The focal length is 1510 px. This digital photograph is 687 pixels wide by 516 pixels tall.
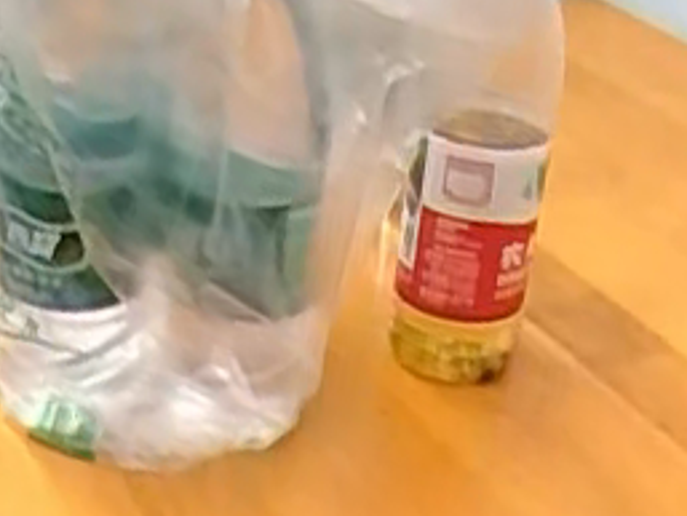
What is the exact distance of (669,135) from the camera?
3.213ft

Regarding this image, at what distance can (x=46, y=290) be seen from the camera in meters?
0.595

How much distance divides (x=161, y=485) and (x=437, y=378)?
6.17 inches

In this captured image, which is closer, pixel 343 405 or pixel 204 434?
pixel 204 434

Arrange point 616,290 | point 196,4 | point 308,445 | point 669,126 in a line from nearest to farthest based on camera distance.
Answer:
point 196,4 < point 308,445 < point 616,290 < point 669,126

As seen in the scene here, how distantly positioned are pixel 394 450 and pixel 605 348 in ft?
0.475

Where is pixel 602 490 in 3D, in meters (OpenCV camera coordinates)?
(0.110, 0.099, 0.643)

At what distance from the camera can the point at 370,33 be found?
54.6 cm

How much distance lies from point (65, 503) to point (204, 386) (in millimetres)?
73

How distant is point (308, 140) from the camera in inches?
22.53

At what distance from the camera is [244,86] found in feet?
1.815

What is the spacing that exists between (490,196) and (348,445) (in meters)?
0.125

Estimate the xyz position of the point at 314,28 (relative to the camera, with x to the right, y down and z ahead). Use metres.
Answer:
(-0.011, -0.083, 0.545)

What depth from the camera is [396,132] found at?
0.587 m

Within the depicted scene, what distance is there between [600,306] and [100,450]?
0.913ft

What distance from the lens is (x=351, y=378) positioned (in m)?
0.705

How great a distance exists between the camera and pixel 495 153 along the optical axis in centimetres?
65.4

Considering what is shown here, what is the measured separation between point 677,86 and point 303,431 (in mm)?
450

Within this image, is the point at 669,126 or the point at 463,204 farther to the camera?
the point at 669,126

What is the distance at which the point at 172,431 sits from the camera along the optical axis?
631 mm

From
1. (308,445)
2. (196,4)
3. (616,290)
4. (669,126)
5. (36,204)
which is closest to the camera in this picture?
(196,4)

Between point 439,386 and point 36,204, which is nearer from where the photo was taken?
point 36,204

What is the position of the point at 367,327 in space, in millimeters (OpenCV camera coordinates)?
(11, 33, 719)
